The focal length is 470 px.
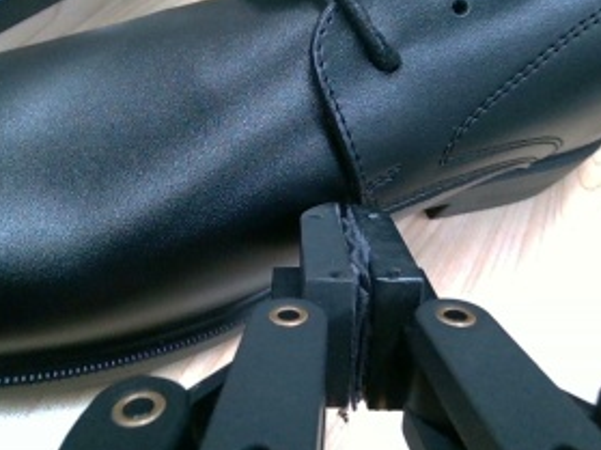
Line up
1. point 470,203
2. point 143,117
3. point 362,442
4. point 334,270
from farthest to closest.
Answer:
point 470,203 → point 362,442 → point 143,117 → point 334,270

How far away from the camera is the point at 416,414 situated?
77mm

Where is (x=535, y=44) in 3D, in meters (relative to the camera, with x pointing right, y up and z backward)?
(0.062, 0.048, -0.125)

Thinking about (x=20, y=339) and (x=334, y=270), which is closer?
(x=334, y=270)

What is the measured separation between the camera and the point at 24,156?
91mm

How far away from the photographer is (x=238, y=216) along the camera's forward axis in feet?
0.358

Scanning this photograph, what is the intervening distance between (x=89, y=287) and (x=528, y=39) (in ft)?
0.418

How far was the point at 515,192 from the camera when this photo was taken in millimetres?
193

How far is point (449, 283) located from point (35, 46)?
0.151m

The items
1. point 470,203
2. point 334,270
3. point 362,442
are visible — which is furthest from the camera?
point 470,203

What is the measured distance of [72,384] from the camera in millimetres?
113

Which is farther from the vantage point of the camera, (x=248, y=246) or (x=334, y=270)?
(x=248, y=246)

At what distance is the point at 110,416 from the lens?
0.183 feet

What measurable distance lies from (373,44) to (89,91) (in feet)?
0.201

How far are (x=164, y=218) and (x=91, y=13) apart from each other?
124 mm

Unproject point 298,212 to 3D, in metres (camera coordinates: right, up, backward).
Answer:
(-0.001, 0.003, -0.108)

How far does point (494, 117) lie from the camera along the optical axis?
0.131m

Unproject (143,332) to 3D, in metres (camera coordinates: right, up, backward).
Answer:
(-0.037, -0.026, -0.110)

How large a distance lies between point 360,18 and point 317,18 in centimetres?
1.0

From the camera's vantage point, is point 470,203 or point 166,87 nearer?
point 166,87

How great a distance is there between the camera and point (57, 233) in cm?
8.9

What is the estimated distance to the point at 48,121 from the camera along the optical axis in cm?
9.4
